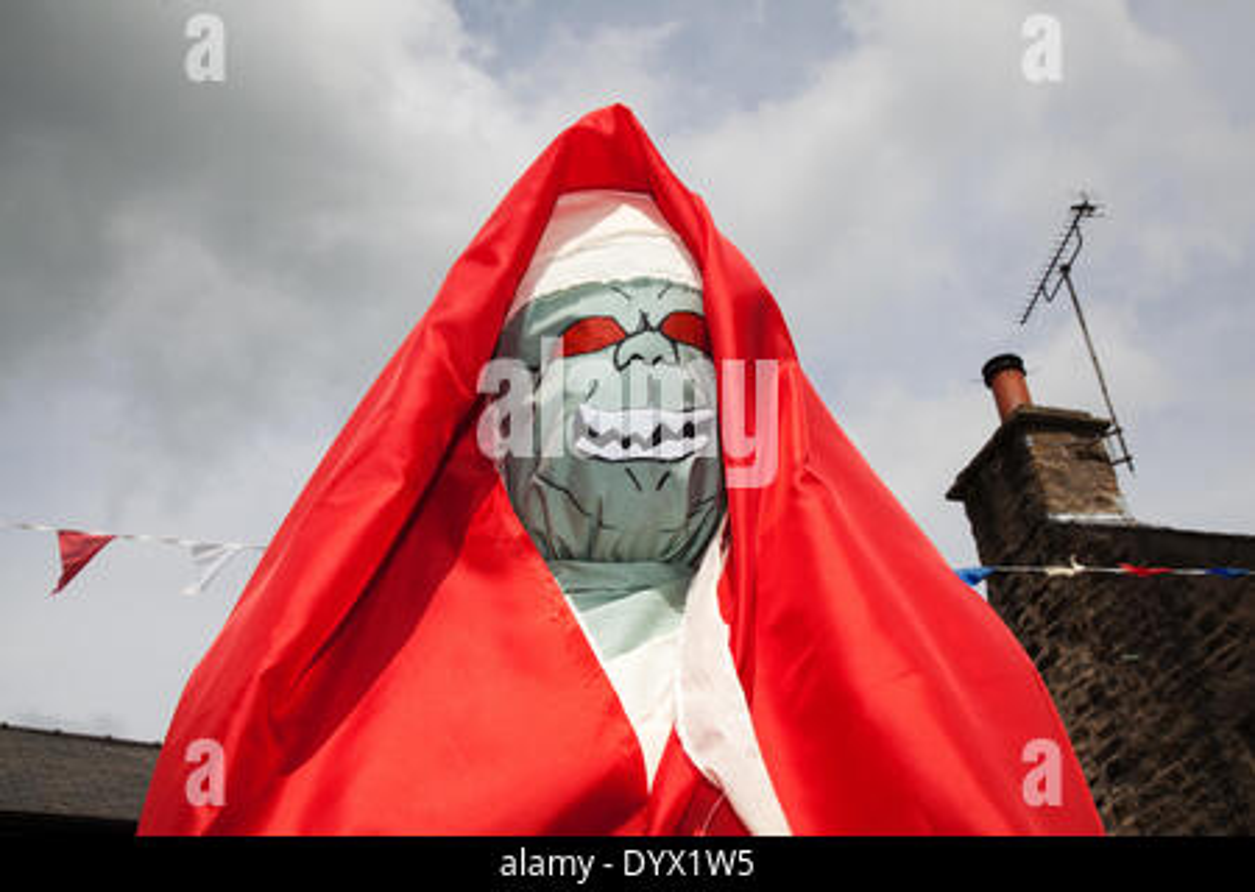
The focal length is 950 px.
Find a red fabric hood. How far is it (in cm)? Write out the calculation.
Position in the image: (500, 659)
Endpoints: (249, 592), (1027, 659)
Size in the image = sqrt((1027 - 249)^2 + (659 - 592)^2) = 781 px
Physical size: about 66.4 cm
Distance from the camera = focal length * physical size / size in the image = 950 * 66.4 / 781 = 80.8 cm
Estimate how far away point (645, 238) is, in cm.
110.4
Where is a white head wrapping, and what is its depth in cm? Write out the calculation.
Position in the image: (603, 246)
Endpoints: (534, 255), (676, 235)
Size in the image = sqrt((676 - 534)^2 + (255 - 235)^2) = 143 px
Physical size: about 16.6 cm
Distance from the camera = focal length * physical size / size in the image = 950 * 16.6 / 143 = 110.3 cm
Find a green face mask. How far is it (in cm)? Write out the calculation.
Position in the image: (617, 425)
Endpoints: (609, 282), (626, 561)
Size in the image = sqrt((626 - 609)^2 + (561 - 282)^2) = 280 px
Physical size: about 28.7 cm
Distance from the camera = focal length * physical size / size in the image = 950 * 28.7 / 280 = 97.4 cm
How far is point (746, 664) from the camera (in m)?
0.83
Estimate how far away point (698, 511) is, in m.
0.99
